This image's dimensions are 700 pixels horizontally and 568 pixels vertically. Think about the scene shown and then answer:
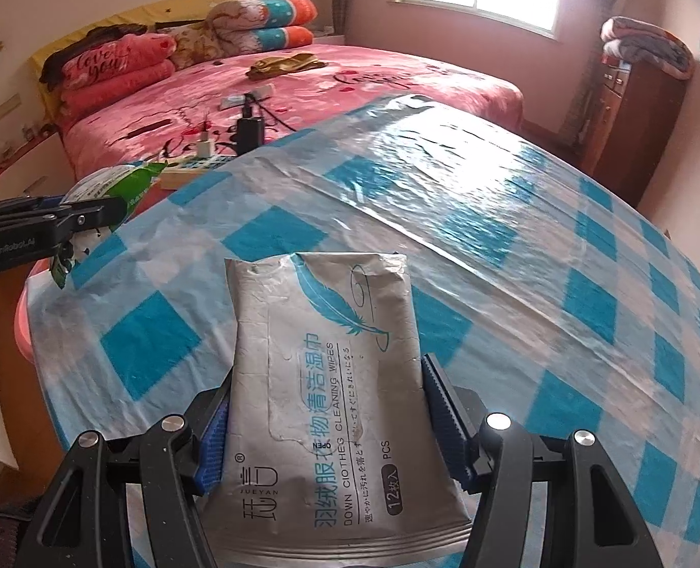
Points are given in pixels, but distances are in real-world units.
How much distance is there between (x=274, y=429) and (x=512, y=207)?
272 mm

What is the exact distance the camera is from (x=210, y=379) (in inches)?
5.77

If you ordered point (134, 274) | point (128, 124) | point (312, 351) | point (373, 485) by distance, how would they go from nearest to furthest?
point (373, 485), point (312, 351), point (134, 274), point (128, 124)

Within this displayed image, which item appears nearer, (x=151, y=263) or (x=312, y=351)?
(x=312, y=351)

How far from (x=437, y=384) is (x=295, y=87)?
3.229ft

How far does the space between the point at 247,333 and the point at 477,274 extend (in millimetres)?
159

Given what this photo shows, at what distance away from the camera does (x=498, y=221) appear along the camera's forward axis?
0.801 feet

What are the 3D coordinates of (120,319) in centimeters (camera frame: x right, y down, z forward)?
(-14.8, 2.3, 16.2)

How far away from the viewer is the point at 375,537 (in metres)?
0.07

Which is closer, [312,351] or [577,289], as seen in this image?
[312,351]

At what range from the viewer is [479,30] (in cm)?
173.5

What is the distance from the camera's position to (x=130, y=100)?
1.01 m

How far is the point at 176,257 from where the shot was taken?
198 millimetres

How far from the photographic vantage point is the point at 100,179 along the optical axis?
14.8 centimetres

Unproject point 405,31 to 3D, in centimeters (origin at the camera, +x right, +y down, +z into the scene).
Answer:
(51.5, -223.3, 207.1)

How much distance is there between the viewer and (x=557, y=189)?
0.967 ft

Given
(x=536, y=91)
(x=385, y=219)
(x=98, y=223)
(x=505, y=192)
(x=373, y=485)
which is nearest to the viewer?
(x=373, y=485)

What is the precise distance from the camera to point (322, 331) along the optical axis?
0.396 ft

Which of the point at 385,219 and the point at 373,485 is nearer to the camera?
the point at 373,485

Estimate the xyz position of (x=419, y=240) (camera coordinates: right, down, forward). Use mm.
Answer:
(50, -31, 221)

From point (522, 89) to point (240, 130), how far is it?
251.0 centimetres

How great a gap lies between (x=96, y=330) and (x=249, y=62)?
1624 millimetres

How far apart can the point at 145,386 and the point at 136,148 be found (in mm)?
700
